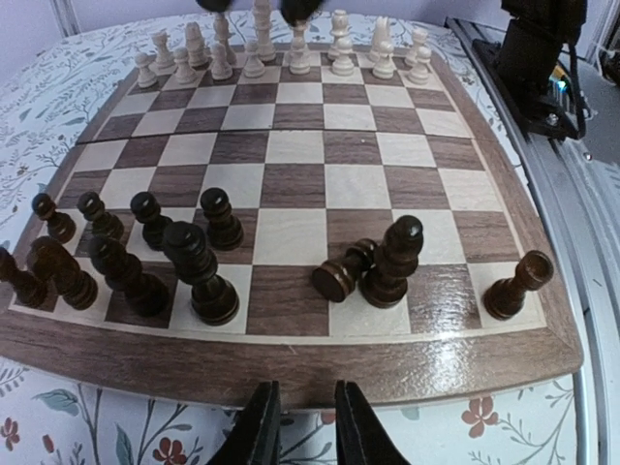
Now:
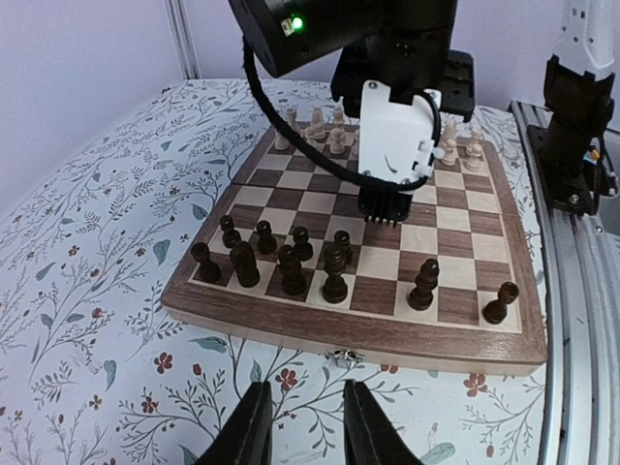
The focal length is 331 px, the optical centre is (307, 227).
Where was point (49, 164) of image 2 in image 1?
out of view
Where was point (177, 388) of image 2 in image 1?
out of view
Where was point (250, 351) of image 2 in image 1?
[110, 410]
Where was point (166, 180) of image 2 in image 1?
[16, 158]
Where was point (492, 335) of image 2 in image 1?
[503, 340]
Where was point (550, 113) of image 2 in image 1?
[494, 31]
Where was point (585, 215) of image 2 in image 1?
[567, 139]
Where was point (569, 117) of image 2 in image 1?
[537, 18]
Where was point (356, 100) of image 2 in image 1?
out of view
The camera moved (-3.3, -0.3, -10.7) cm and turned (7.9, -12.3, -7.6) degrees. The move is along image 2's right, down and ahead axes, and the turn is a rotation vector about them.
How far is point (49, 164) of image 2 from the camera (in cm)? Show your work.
Match in image 1: out of view, so can't triangulate
Estimated depth ≈ 46.9 cm
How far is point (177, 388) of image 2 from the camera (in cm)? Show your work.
Match in image 1: out of view, so can't triangulate
Estimated depth ≈ 20.6 cm
